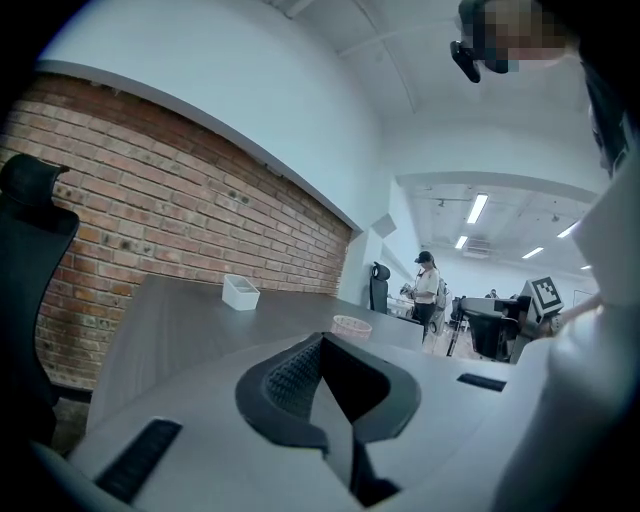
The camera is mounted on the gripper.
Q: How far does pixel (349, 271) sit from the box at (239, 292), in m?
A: about 1.157 metres
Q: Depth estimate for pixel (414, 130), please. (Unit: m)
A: about 1.403 metres
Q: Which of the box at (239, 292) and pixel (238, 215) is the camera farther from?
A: pixel (238, 215)
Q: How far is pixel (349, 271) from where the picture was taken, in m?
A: about 1.465 metres
